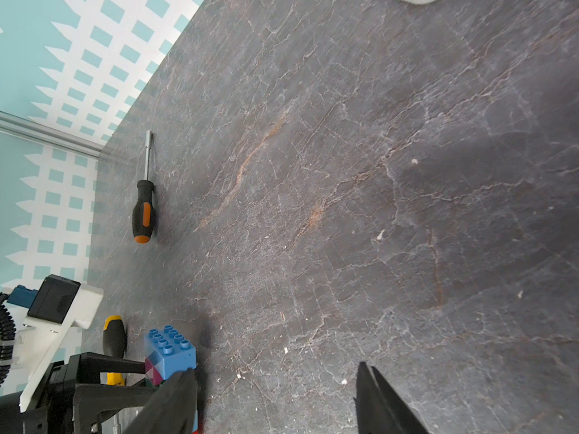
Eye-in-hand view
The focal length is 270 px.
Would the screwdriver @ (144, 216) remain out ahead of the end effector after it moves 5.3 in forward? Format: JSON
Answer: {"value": true}
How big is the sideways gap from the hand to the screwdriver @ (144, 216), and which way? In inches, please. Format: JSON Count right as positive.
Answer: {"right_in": -7.7}
